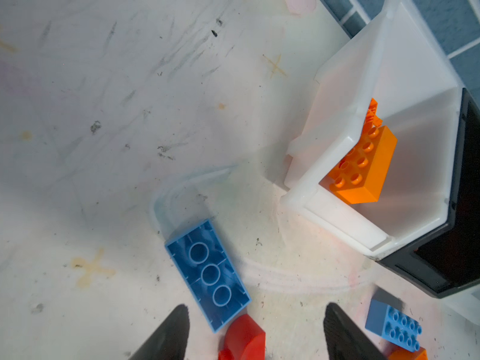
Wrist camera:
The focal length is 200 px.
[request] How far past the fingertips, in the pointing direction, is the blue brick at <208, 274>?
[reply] around 1.5 in
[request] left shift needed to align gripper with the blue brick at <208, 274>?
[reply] yes
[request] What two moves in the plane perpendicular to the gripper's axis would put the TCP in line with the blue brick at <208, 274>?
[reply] 1.3 in to the left, 0.8 in down
